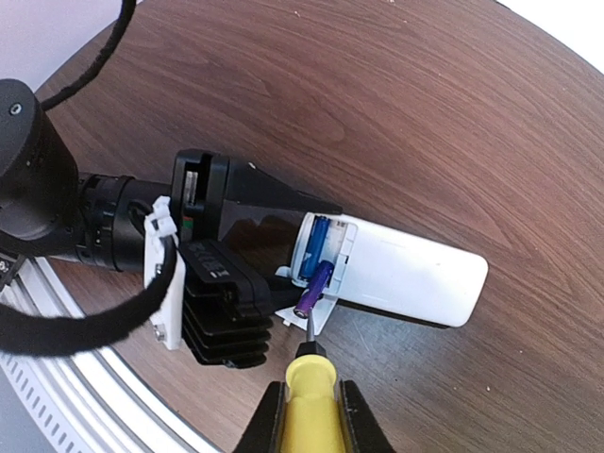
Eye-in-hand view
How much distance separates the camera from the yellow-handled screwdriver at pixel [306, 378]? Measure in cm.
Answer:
9.1 cm.
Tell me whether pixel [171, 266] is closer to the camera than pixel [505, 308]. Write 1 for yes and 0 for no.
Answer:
1
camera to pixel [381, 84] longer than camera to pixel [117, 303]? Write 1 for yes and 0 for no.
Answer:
1
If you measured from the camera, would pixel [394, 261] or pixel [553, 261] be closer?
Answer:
Pixel [394, 261].
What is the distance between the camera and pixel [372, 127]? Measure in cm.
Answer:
28.6 cm.
